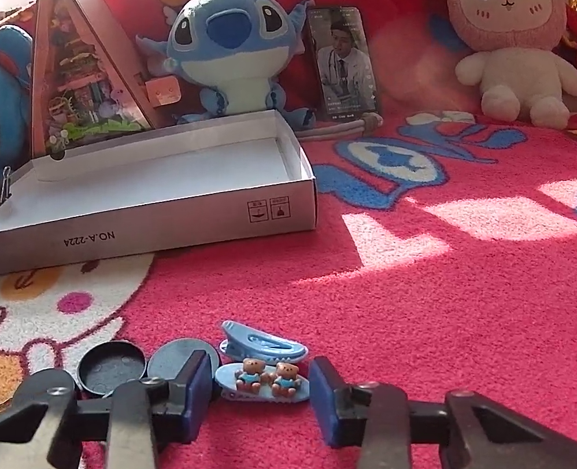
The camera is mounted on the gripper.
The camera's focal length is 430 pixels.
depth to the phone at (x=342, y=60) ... 0.528m
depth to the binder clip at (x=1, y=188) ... 0.364m
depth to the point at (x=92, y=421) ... 0.080m
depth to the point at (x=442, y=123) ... 0.470m
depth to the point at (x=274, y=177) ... 0.369m
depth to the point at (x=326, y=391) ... 0.104m
